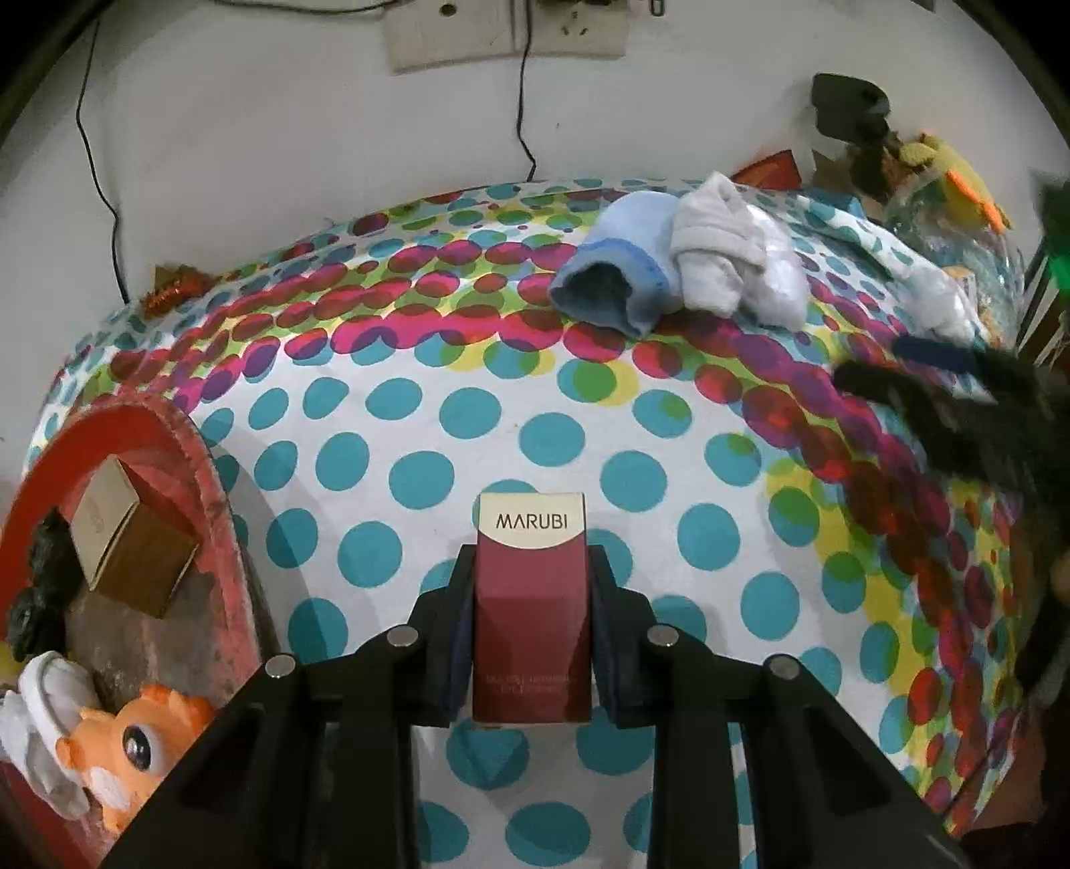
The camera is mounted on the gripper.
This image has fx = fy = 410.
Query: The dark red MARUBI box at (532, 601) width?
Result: 1.1 in.
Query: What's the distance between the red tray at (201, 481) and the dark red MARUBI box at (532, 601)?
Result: 4.5 in.
